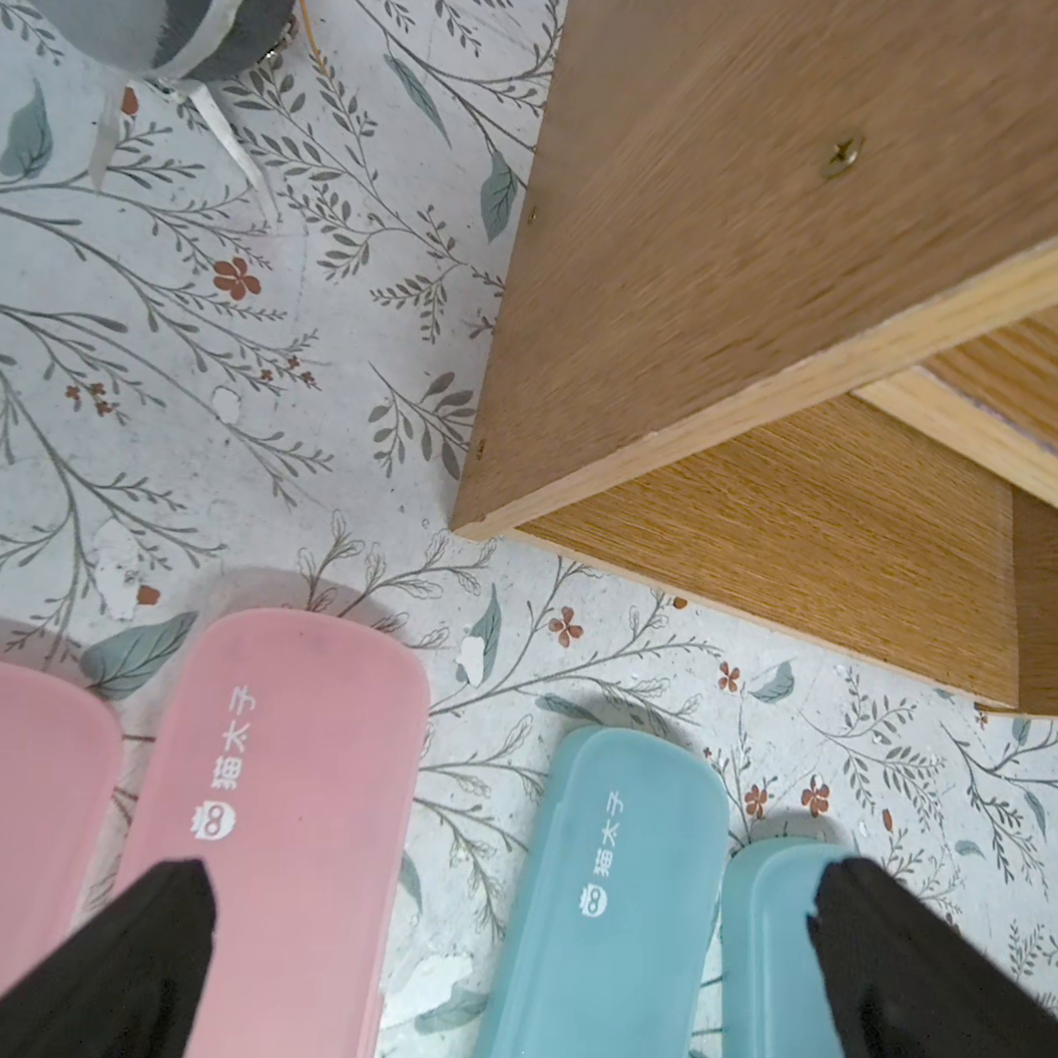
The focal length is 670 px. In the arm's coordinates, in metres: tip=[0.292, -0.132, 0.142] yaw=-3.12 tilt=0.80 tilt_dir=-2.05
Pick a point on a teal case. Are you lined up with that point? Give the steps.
Teal case: pixel (594, 998)
Spot straight below the gripper: (356, 778)
Offset right in the image ~ 0.088 m
Offset up in the image ~ -0.075 m
Image right, in the arm's axes = (cos(yaw), sin(yaw)) = (cos(-3.12), sin(-3.12)) = (-1.000, -0.022)
Image up, in the arm's axes = (-sin(yaw), cos(yaw)) = (0.022, -1.000)
Move = offset right * image right + offset up * image up = 0.088 * (-1.000, -0.022) + (-0.075) * (0.022, -1.000) = (-0.090, 0.073) m
Target = tip + move = (0.292, -0.132) + (-0.090, 0.073) = (0.202, -0.059) m
Length of the move = sqrt((-0.090)**2 + 0.073**2) = 0.116 m
Lined up (within 0.02 m)? 0.116 >= 0.02, so no
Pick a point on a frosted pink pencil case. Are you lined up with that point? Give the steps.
Frosted pink pencil case: pixel (281, 780)
Spot straight below the gripper: (356, 778)
Offset right in the image ~ -0.021 m
Offset up in the image ~ 0.001 m
Image right, in the arm's axes = (cos(yaw), sin(yaw)) = (cos(-3.12), sin(-3.12)) = (-1.000, -0.022)
Image up, in the arm's axes = (-sin(yaw), cos(yaw)) = (0.022, -1.000)
Move = offset right * image right + offset up * image up = -0.021 * (-1.000, -0.022) + 0.001 * (0.022, -1.000) = (0.021, -0.001) m
Target = tip + move = (0.292, -0.132) + (0.021, -0.001) = (0.313, -0.133) m
Length of the move = sqrt(0.021**2 + (-0.001)**2) = 0.021 m
Lined up (within 0.02 m)? 0.021 >= 0.02, so no
